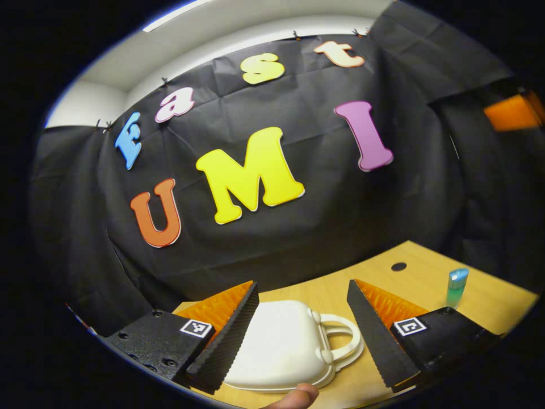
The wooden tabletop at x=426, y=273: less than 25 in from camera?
Yep
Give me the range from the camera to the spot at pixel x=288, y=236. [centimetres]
About 60.4 cm
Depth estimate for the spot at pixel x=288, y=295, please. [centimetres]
About 52.9 cm
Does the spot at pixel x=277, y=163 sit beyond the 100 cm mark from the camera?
Nope
